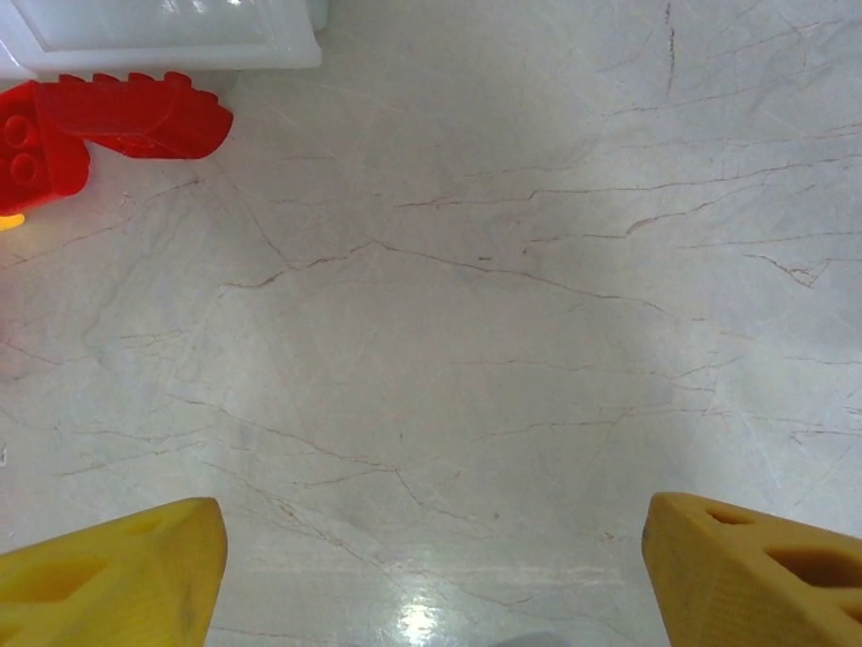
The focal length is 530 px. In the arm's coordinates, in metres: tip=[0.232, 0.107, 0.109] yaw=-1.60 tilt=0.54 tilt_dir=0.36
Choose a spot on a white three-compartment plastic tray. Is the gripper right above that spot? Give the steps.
White three-compartment plastic tray: pixel (49, 37)
Going straight down, the gripper lands at: (492, 432)
Gap right in the picture: about -0.152 m
Gap up in the picture: about 0.144 m
Picture right, in the arm's axes = (cos(yaw), sin(yaw)) = (cos(-1.60), sin(-1.60)) = (-0.029, -1.000)
Picture up, in the arm's axes = (-sin(yaw), cos(yaw)) = (1.000, -0.029)
Move = gap right * picture right + gap up * picture up = -0.152 * (-0.029, -1.000) + 0.144 * (1.000, -0.029) = (0.148, 0.148) m
Goal = tip + move = (0.232, 0.107) + (0.148, 0.148) = (0.380, 0.255) m
Distance to move = sqrt(0.148^2 + 0.148^2) = 0.209 m
Lined up (within 0.02 m)? 0.209 >= 0.02, so no
